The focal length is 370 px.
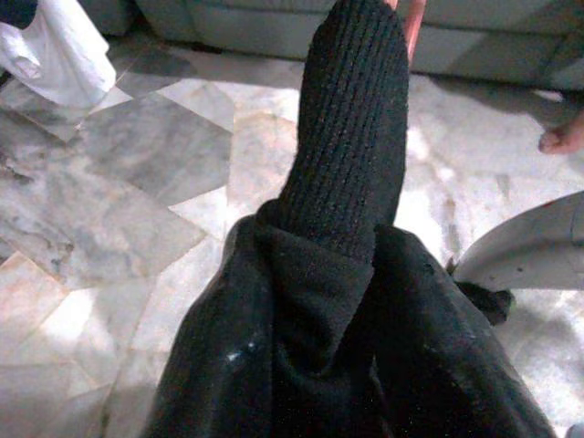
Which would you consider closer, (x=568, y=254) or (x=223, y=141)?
(x=568, y=254)

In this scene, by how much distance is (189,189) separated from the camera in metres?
1.00

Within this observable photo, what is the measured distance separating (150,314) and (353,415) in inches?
34.18

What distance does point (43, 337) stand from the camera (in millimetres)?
826

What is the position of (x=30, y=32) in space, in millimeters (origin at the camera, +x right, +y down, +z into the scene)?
(-572, -404, 799)

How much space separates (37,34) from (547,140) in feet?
4.48

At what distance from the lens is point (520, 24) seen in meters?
0.96

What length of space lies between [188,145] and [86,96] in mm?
295

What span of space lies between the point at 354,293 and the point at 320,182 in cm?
2.1

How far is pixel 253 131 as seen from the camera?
3.592ft

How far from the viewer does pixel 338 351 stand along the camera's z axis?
75 millimetres

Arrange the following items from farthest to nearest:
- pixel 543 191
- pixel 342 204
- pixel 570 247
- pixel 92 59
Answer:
pixel 543 191 → pixel 92 59 → pixel 570 247 → pixel 342 204

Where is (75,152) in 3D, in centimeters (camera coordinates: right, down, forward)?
(-63.0, -18.9, 105.7)

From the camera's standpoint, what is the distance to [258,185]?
3.307ft

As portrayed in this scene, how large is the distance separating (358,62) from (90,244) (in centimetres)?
100.9

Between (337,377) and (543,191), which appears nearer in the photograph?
(337,377)

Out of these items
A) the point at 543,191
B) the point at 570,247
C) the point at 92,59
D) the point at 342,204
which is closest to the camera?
the point at 342,204

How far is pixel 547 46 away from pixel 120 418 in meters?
1.41

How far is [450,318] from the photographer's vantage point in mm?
61

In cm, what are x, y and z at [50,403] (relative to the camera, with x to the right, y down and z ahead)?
(-50.8, 38.6, 76.8)

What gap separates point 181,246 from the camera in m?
0.93

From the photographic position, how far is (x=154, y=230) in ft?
3.10
